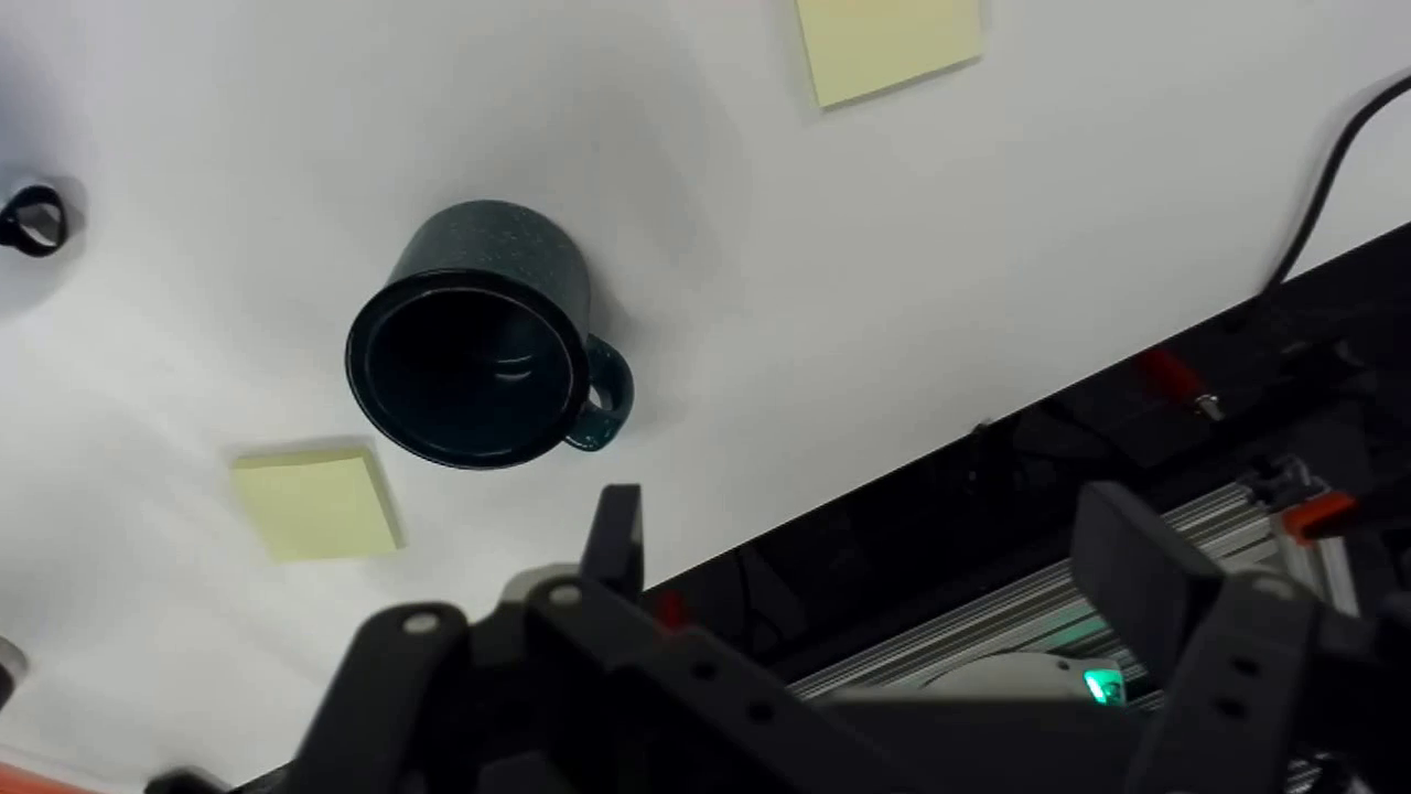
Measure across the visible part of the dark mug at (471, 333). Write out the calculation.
Real span ~ 11.4 cm
Edges: (425, 222), (524, 461)
Apparent span = sqrt((524 - 425)**2 + (461 - 222)**2) = 259 px
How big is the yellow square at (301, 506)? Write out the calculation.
Real span ~ 8.1 cm
Edges: (248, 511), (388, 499)
Apparent span = sqrt((388 - 248)**2 + (511 - 499)**2) = 141 px
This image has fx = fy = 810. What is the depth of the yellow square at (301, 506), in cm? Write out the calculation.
Depth = focal length * real span / apparent span = 810 * 8.1 / 141 = 46.5 cm
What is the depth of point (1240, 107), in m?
0.397
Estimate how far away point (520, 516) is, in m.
0.499
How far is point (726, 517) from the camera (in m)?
0.517
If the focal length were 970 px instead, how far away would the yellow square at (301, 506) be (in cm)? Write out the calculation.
Depth = focal length * real span / apparent span = 970 * 8.1 / 141 = 55.7 cm
